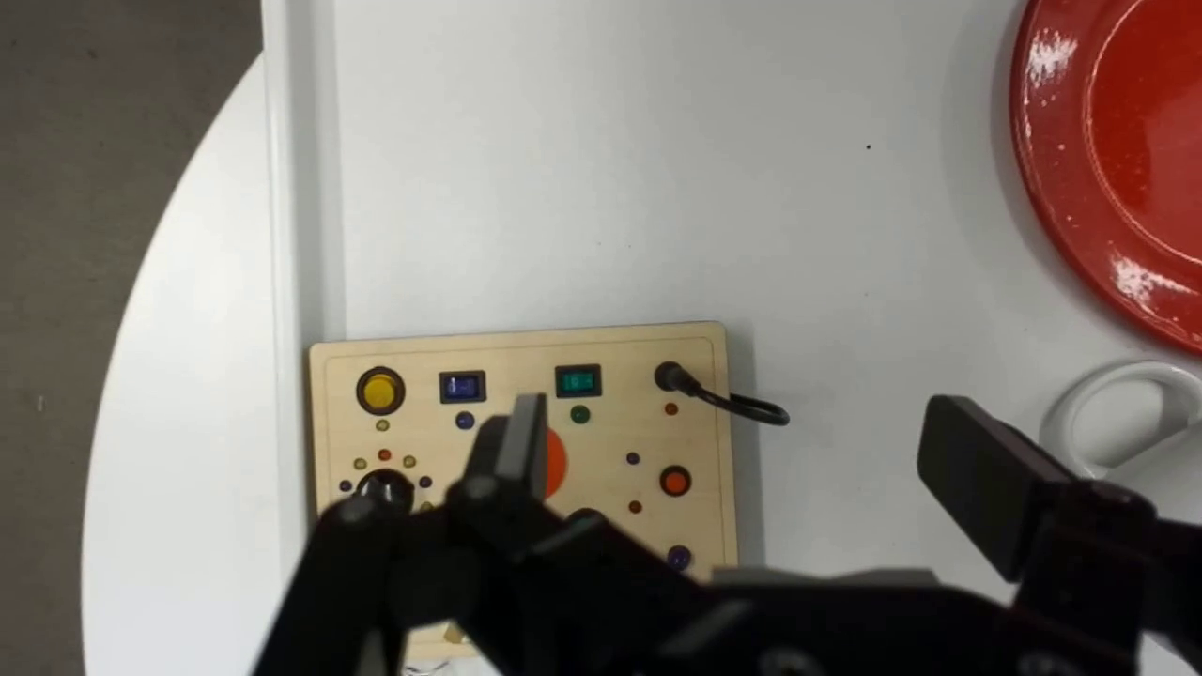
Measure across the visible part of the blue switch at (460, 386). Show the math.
Real size ≈ 2.2 cm
Edge pixels: (440, 388), (485, 385)
Apparent size = √((485 - 440)² + (388 - 385)²) = 45 px
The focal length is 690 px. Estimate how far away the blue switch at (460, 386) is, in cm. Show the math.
Depth = focal length · real size / apparent size = 690 · 2.2 / 45 = 33.7 cm
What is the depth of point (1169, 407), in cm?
33.5
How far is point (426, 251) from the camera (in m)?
0.357
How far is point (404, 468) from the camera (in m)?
0.333
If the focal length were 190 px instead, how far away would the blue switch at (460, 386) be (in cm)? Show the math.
Depth = focal length · real size / apparent size = 190 · 2.2 / 45 = 9.3 cm
